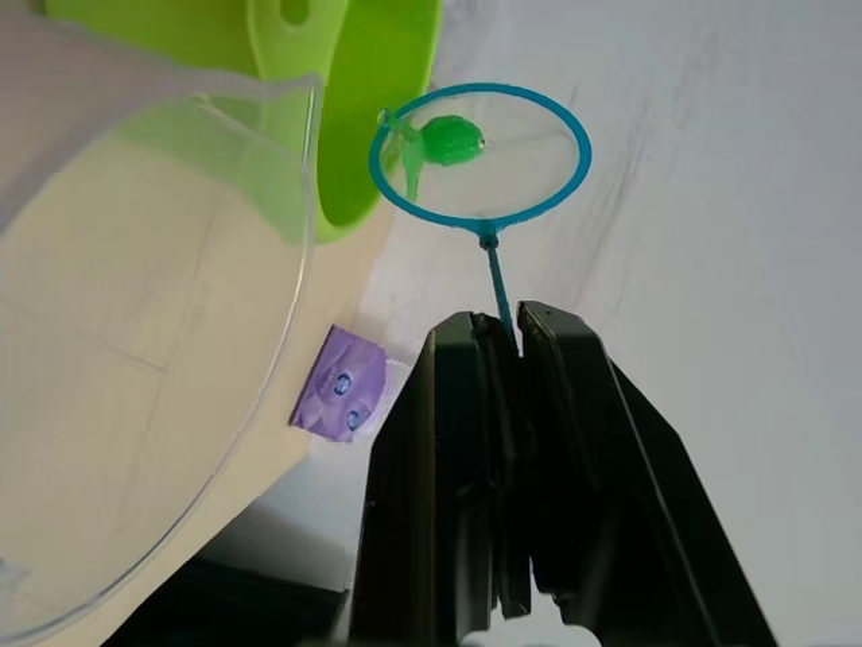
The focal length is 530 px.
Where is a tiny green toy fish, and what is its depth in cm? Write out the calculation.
Position in the image: (450, 140)
Opposite edges: (402, 157), (482, 136)
Span in the image = sqrt((482 - 402)^2 + (157 - 136)^2) = 83 px
Physical span: about 2.9 cm
Distance = focal length * physical span / span in the image = 530 * 2.9 / 83 = 18.5 cm
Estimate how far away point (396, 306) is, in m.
0.688
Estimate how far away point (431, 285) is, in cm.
67.7
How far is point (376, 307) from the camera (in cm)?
69.3
